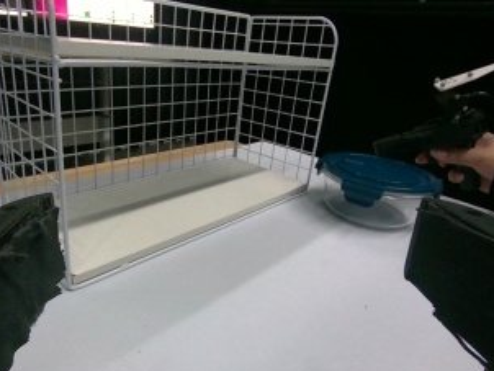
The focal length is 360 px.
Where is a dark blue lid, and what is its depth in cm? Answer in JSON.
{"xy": [373, 175], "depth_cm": 47.7}
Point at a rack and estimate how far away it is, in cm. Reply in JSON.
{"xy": [167, 167], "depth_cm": 57.8}
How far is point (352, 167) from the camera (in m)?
0.501
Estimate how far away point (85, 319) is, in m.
0.278
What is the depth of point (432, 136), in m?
0.499
